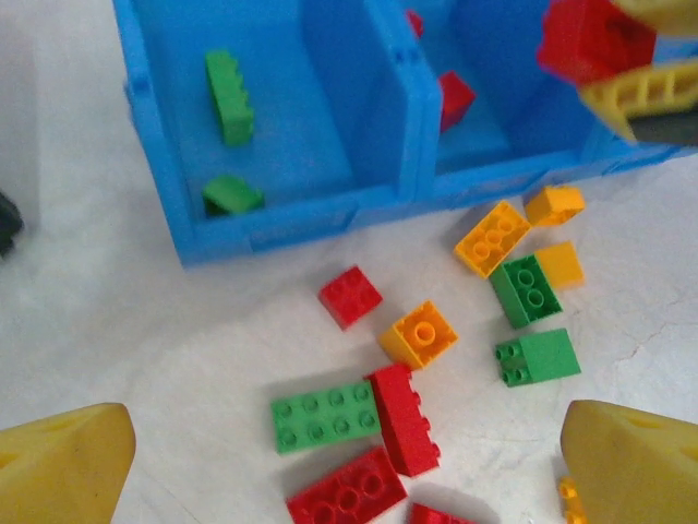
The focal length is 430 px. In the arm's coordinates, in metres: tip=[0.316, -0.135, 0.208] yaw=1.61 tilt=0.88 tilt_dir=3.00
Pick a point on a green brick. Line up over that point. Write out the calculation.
Green brick: at (335, 415)
Spot straight below the gripper: (281, 441)
Offset right in the picture ≈ 0.031 m
Offset up in the picture ≈ 0.015 m
Picture right, in the arm's axes = (cos(yaw), sin(yaw)) = (cos(1.61), sin(1.61)) = (-0.039, 0.999)
Picture up, in the arm's axes = (-sin(yaw), cos(yaw)) = (-0.999, -0.039)
Move = offset right × picture right + offset up × picture up = 0.031 × (-0.039, 0.999) + 0.015 × (-0.999, -0.039) = (-0.016, 0.030) m
Goal = tip + move = (0.316, -0.135) + (-0.016, 0.030) = (0.300, -0.105) m
Distance to move = √((-0.016)² + 0.030²) = 0.034 m
Lined up before the move (within 0.02 m)? 0.034 ≥ 0.02, so no
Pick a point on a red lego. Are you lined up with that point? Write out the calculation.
Red lego: at (412, 452)
Spot straight below the gripper: (281, 441)
Offset right in the picture ≈ 0.075 m
Offset up in the picture ≈ -0.006 m
Picture right, in the arm's axes = (cos(yaw), sin(yaw)) = (cos(1.61), sin(1.61)) = (-0.039, 0.999)
Picture up, in the arm's axes = (-sin(yaw), cos(yaw)) = (-0.999, -0.039)
Move = offset right × picture right + offset up × picture up = 0.075 × (-0.039, 0.999) + (-0.006) × (-0.999, -0.039) = (0.003, 0.075) m
Goal = tip + move = (0.316, -0.135) + (0.003, 0.075) = (0.319, -0.060) m
Distance to move = √(0.003² + 0.075²) = 0.075 m
Lined up (within 0.02 m)? 0.075 ≥ 0.02, so no
